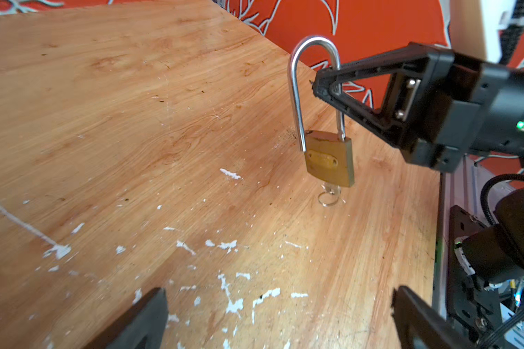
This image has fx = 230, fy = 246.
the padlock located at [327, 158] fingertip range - 143 millimeters
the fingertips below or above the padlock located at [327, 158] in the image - below
